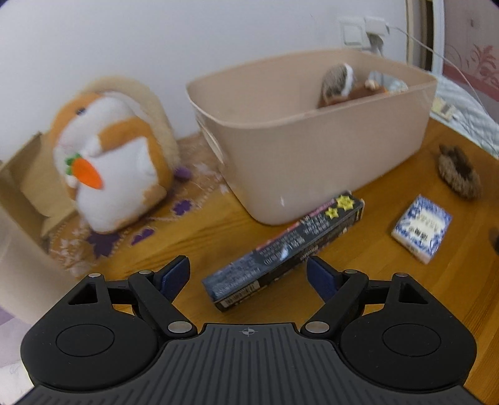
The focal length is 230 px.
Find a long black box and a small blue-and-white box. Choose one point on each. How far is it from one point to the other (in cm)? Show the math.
Long black box: pixel (280, 252), depth ≈ 18.5 cm
Small blue-and-white box: pixel (420, 229), depth ≈ 17.5 cm
Difference across the image ≈ 13.7 cm
Depth difference = 18.5 − 17.5 = 1.0 cm
Straight-line distance = √(difference across the image² + depth difference²) = √(13.7² + 1.0²) = 13.7 cm
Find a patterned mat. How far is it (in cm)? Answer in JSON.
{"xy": [103, 240], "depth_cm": 26.5}
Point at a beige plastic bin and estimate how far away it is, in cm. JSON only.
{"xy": [327, 149], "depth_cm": 17.0}
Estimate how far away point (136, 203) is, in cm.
23.0
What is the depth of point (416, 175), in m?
0.246
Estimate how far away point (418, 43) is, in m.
0.532
